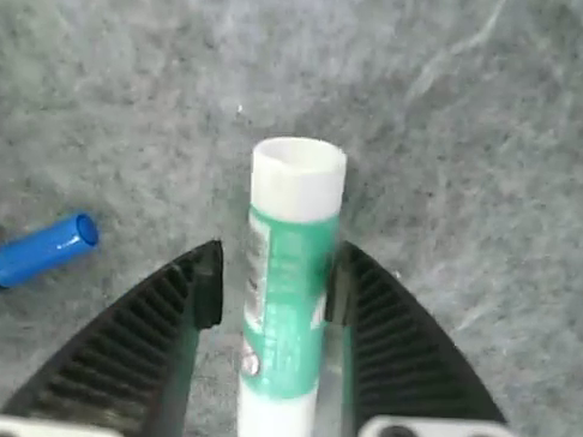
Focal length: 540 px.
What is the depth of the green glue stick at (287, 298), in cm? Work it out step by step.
Actual size ≈ 1.8 cm
Edges: (245, 296), (325, 301)
Apparent size = √((325 - 245)² + (301 - 296)²) = 80 px
Depth = focal length × actual size / apparent size = 540 × 1.8 / 80 = 12.2 cm
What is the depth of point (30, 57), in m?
0.12
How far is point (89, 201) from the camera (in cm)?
13.3
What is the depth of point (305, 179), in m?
0.11
